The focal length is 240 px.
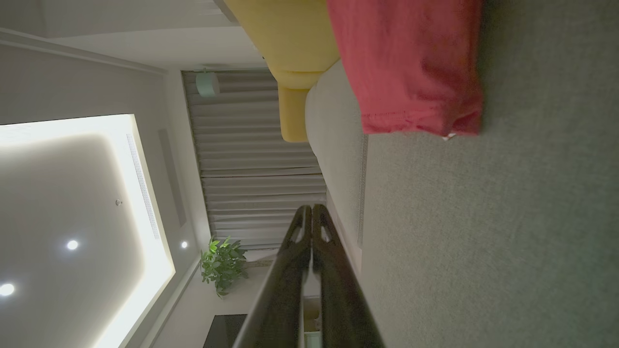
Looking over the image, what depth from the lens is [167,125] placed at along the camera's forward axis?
334.8 cm

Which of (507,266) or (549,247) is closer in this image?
(549,247)

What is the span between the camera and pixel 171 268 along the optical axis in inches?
123.77

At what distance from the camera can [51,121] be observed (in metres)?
1.75

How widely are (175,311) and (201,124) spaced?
2.59 metres

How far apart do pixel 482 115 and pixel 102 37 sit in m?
2.31

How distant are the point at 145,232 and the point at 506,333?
347.3cm

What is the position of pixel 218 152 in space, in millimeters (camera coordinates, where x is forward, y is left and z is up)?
(3658, 1408, 619)

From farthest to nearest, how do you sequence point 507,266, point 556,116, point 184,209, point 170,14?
point 184,209, point 170,14, point 507,266, point 556,116

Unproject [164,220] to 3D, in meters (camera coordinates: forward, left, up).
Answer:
(3.290, 2.021, -0.382)

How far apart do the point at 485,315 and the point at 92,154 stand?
3044 millimetres

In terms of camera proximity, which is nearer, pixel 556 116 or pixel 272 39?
pixel 556 116

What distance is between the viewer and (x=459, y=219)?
0.16 metres

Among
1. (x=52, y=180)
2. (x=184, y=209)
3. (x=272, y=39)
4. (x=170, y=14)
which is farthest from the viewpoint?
(x=184, y=209)

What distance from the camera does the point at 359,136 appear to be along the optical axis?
1.830ft

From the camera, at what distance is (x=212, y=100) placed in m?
3.38

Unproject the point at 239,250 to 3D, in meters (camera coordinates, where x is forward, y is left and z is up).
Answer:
(3.461, 1.022, -0.829)

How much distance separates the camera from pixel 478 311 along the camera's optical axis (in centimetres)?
14.6

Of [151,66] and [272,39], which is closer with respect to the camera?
[272,39]

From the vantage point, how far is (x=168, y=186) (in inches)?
133.77

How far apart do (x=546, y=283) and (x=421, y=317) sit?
12.5cm

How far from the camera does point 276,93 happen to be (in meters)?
3.39

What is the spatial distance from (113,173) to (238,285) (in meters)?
2.11
